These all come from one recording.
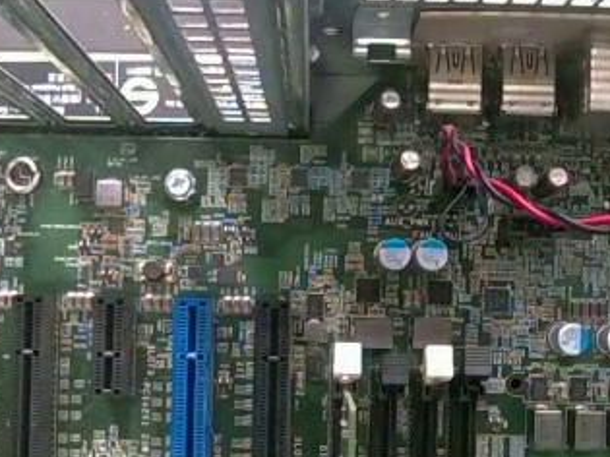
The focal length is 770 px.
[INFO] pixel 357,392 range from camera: 19.4 cm.
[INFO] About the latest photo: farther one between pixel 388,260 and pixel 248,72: Pixel 388,260.
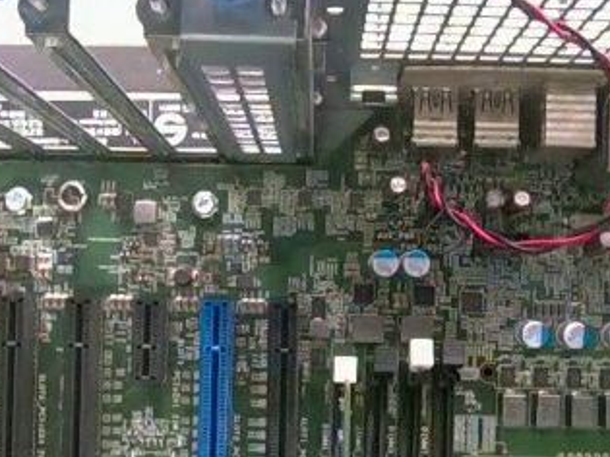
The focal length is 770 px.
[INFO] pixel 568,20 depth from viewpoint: 17.5 cm.
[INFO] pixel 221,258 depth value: 24.0 cm.
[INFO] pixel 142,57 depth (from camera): 14.9 cm.
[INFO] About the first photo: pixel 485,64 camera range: 19.4 cm.
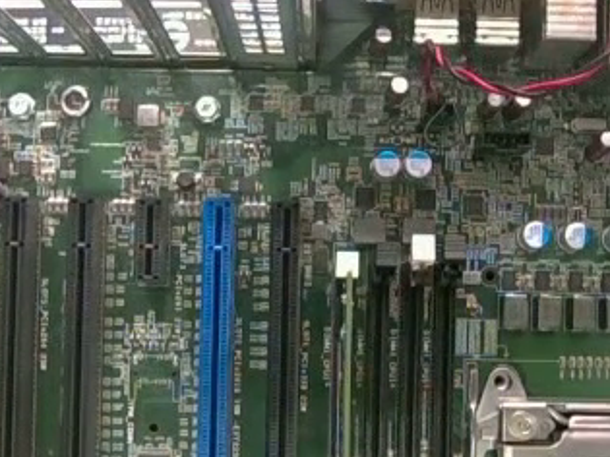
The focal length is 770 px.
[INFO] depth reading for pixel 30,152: 24.4 cm.
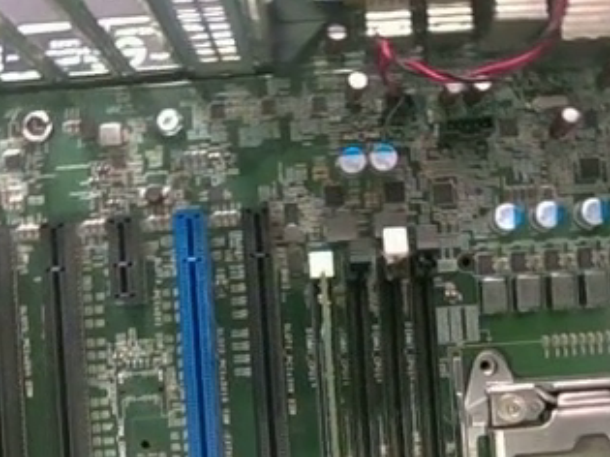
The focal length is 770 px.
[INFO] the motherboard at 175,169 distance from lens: 24.3 cm.
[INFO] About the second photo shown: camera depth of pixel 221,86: 16.0 cm.
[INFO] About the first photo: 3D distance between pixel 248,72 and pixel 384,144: 6.2 cm.
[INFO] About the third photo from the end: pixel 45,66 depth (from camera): 15.7 cm.
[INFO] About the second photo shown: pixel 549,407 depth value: 22.6 cm.
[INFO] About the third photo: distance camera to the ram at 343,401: 23.2 cm.
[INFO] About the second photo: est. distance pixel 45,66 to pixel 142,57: 2.3 cm.
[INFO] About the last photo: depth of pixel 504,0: 21.8 cm.
